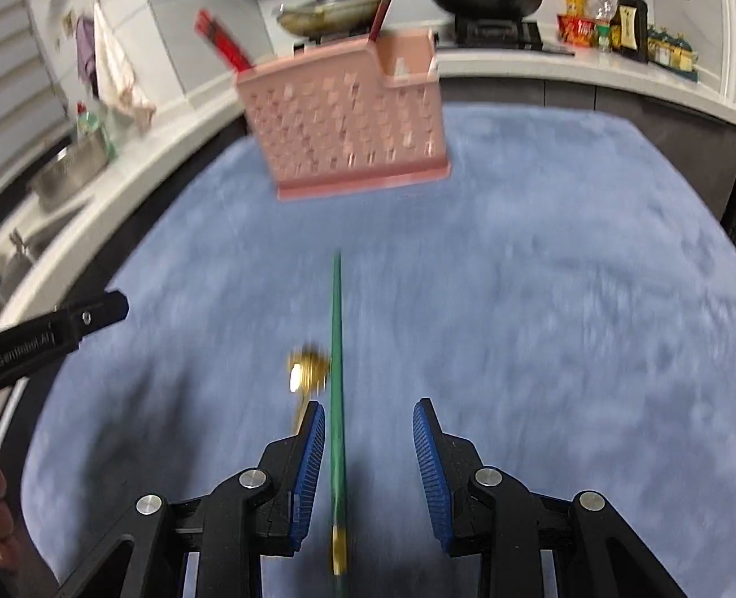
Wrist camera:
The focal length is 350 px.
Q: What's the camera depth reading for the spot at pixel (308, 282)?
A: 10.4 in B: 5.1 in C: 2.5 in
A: A
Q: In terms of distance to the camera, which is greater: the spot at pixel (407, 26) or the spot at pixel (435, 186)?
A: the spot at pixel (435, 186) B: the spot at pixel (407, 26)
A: B
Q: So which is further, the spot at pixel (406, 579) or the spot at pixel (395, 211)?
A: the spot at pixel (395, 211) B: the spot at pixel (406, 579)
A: A
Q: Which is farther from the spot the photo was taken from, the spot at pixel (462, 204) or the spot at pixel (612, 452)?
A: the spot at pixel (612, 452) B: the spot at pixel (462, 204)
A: B
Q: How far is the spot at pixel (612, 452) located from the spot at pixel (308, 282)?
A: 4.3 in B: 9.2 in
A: B
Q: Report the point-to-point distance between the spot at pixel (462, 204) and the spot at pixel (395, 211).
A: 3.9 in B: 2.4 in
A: B
